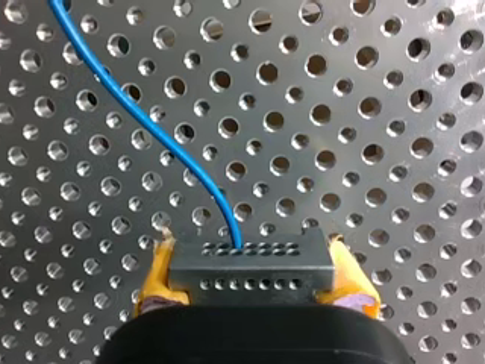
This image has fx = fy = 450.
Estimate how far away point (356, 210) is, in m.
0.21
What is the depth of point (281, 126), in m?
0.20
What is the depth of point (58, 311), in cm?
24.3
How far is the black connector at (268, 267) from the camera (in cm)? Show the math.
Actual span ≈ 4.0 cm
Edges: (170, 276), (330, 263)
Apparent span = √((330 - 170)² + (276 - 263)²) = 161 px
Distance = focal length · actual span / apparent span = 450 · 4.0 / 161 = 11.2 cm
